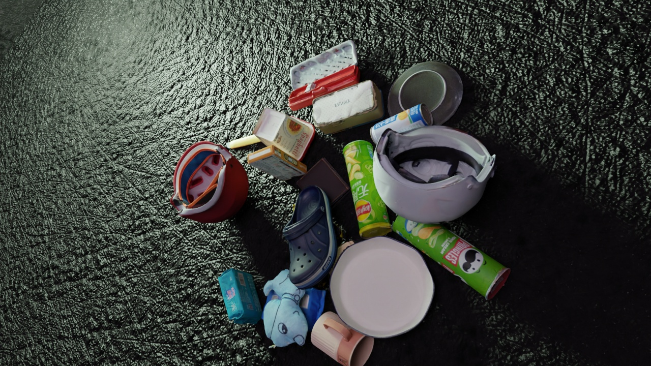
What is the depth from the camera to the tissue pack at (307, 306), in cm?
105.9
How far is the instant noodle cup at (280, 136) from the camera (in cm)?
117.3
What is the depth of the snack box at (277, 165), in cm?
113.2
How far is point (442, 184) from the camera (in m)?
0.84
